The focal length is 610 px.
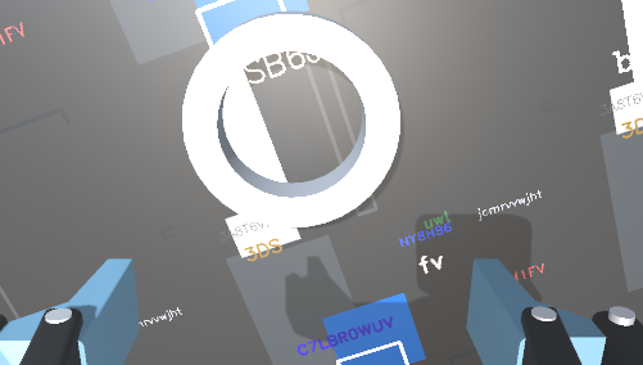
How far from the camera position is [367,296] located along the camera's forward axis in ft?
1.223

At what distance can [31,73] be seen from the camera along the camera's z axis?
323 millimetres

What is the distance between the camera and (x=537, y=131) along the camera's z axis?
13.46 inches

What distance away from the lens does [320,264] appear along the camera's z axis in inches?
14.35

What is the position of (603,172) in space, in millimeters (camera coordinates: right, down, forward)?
(163, -5, 351)

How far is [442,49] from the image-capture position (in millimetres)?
326

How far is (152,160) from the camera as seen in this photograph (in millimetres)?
340

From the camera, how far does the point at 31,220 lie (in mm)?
350

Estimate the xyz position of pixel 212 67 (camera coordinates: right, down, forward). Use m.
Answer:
(-0.053, -0.056, 0.301)

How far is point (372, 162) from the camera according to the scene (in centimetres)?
32.0

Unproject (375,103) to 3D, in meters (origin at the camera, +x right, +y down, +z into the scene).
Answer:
(0.027, -0.040, 0.309)

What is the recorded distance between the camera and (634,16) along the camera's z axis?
32.3 centimetres

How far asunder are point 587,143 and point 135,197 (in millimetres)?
257

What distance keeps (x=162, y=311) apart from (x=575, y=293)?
0.256 metres
